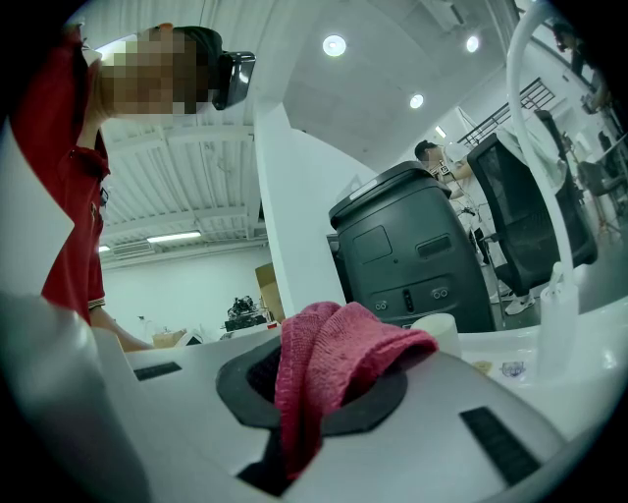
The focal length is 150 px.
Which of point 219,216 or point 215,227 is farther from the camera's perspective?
point 215,227

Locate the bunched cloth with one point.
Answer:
[329, 363]

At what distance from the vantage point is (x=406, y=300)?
18.98 inches

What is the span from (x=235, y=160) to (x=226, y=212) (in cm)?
118.0

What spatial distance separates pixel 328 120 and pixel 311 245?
415.7 centimetres

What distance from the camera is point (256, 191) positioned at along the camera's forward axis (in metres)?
2.377

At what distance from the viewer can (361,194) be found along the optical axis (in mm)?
557

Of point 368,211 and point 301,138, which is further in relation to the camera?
point 301,138

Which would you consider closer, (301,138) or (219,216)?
(301,138)

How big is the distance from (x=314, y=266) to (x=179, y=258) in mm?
4093

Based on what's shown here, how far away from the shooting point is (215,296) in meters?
3.019

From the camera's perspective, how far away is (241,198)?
259.8 cm

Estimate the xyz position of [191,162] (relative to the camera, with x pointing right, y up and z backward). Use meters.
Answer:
(-1.742, 1.225, -1.520)

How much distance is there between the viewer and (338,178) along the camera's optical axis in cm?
218.0

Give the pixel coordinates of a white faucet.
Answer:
(547, 193)

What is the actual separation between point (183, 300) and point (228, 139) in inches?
137.23

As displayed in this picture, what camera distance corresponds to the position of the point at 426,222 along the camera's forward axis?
445 mm

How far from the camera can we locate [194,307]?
108.05 inches

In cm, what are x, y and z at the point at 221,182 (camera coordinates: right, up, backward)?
(-156.7, 111.9, -206.3)
